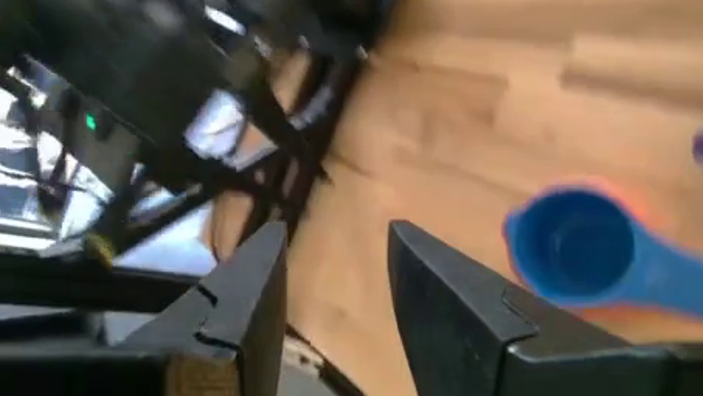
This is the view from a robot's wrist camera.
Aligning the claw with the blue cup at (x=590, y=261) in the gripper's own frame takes 7.5 in right and 5.2 in down.
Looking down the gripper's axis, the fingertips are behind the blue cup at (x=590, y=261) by 7.7 in.
